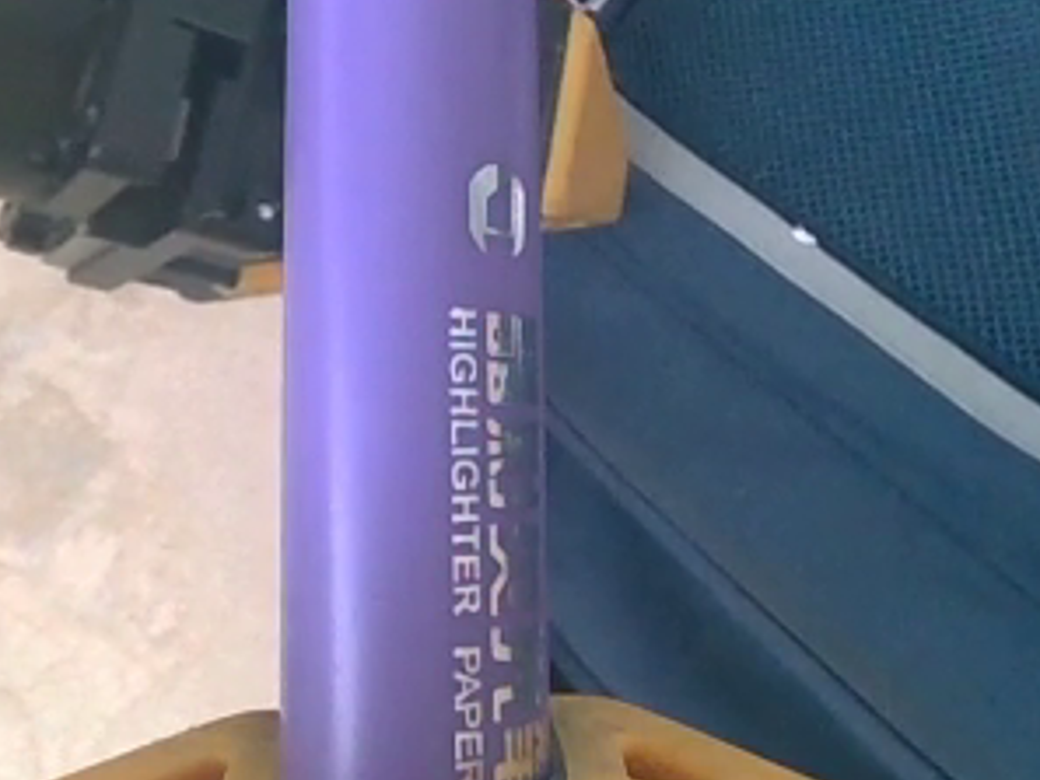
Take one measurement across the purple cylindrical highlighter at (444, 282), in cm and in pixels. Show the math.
Physical span ≈ 1.4 cm
Endpoints: (285, 285), (540, 281)
Span in the image = √((540 - 285)² + (285 - 281)²) = 255 px
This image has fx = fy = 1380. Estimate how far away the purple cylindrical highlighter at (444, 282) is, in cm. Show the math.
Depth = focal length · physical span / span in the image = 1380 · 1.4 / 255 = 7.6 cm
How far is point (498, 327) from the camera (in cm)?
7.4
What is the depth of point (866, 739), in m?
0.203
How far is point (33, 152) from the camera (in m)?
0.204
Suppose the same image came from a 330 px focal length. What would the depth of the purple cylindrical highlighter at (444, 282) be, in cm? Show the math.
Depth = focal length · physical span / span in the image = 330 · 1.4 / 255 = 1.8 cm
